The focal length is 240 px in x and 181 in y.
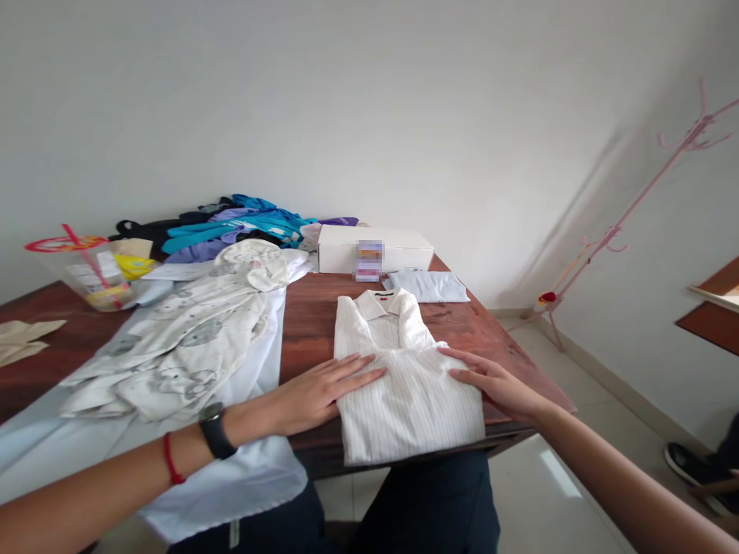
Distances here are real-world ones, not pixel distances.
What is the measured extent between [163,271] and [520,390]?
32.46 inches

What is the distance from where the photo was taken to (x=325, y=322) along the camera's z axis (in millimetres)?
526

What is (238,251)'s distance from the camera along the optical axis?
26.29 inches

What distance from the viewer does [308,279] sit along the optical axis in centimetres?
70.9

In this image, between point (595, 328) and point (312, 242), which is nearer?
point (312, 242)

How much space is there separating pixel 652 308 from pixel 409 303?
1.349m

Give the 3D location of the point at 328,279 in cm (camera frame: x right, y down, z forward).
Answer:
(-11.7, 0.8, 71.4)

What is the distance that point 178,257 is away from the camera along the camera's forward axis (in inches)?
28.54

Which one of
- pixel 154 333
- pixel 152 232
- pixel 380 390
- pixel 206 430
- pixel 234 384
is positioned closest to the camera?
pixel 206 430

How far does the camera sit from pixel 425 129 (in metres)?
0.999

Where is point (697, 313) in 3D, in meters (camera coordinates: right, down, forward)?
(1.461, 0.221, 0.893)

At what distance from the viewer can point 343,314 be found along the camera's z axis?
517mm

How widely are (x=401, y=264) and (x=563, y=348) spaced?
150.6cm

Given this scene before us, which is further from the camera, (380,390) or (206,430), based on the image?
(380,390)

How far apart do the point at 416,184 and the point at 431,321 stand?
92.7cm

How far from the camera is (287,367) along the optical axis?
419 mm

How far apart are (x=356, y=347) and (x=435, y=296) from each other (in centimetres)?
27.9

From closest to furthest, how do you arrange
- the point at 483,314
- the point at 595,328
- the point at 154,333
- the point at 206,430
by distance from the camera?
the point at 206,430, the point at 154,333, the point at 483,314, the point at 595,328

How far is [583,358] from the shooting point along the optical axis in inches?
50.40

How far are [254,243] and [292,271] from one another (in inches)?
5.78

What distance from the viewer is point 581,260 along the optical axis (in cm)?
112.9

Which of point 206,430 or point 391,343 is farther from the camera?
point 391,343

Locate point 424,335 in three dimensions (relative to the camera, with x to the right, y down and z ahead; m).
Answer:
(0.113, 0.158, 0.479)
